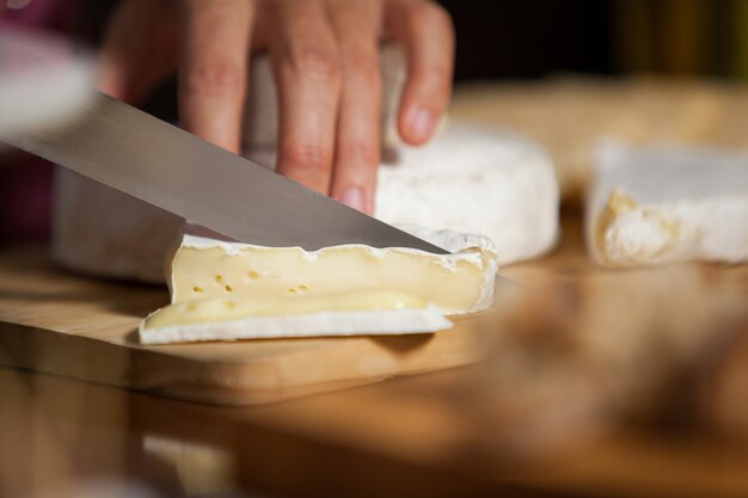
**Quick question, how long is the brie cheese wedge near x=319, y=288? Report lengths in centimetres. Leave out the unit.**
10.0

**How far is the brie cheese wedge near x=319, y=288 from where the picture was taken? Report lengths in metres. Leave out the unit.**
0.458

